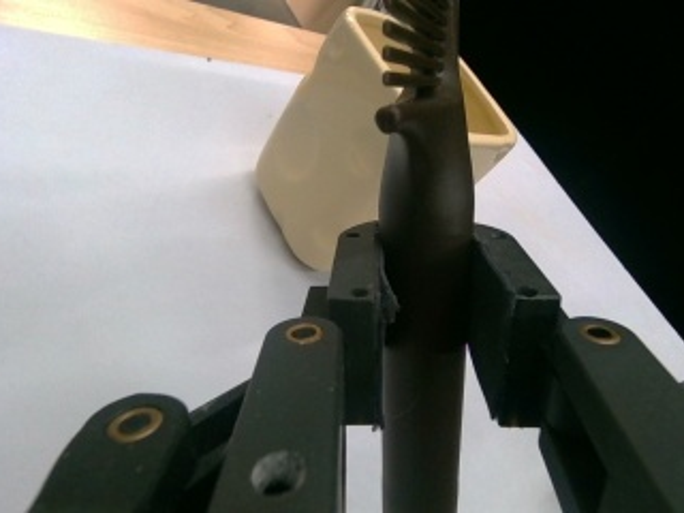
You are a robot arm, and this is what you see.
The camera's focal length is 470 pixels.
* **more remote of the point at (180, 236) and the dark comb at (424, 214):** point at (180, 236)
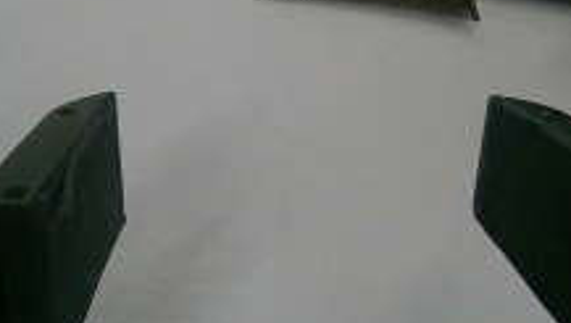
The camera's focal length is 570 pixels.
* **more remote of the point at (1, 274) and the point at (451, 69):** point at (451, 69)
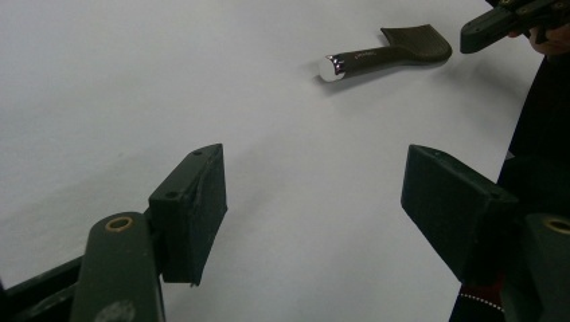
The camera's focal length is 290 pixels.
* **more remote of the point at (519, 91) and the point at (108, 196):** point at (519, 91)
